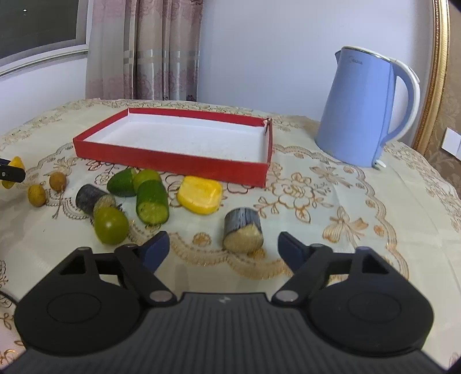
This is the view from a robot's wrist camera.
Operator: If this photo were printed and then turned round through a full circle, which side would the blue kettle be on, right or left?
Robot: Right
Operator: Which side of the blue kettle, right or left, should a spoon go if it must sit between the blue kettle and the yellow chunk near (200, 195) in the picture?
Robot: Left
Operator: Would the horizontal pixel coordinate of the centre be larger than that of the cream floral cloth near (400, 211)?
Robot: No
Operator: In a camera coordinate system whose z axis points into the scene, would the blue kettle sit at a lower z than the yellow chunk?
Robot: No
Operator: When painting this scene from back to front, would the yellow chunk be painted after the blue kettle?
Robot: Yes
